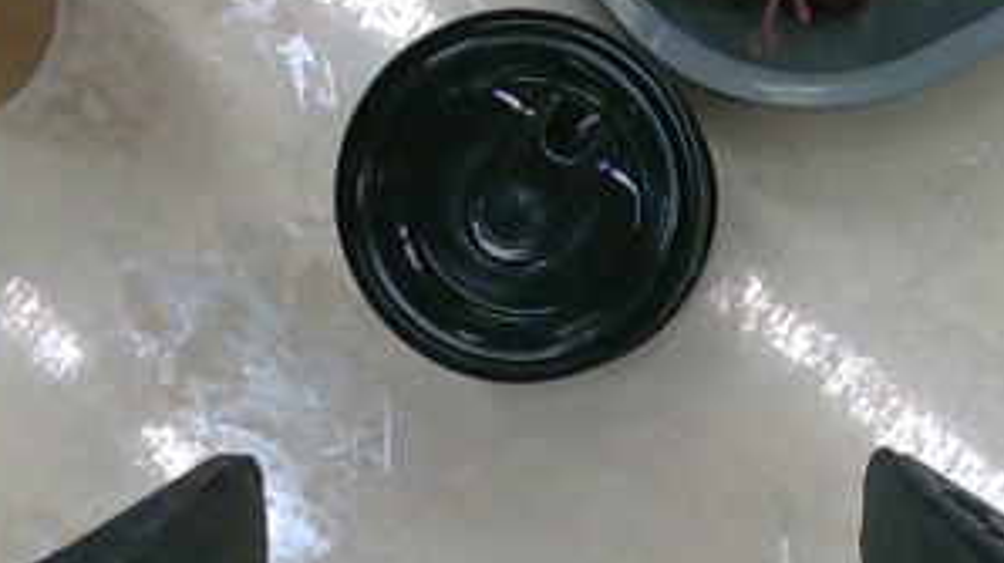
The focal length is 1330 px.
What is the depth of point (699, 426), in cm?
36.3
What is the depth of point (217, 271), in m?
0.386
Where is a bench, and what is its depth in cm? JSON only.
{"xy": [143, 409], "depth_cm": 38.7}
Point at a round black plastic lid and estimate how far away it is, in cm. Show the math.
Location: (523, 193)
Edge pixels: (335, 197), (715, 197)
Size in pixels = 715 - 335 = 380 px
Real size: about 9.3 cm
Depth = focal length * real size / size in pixels = 1330 * 9.3 / 380 = 32.6 cm
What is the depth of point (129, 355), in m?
0.388
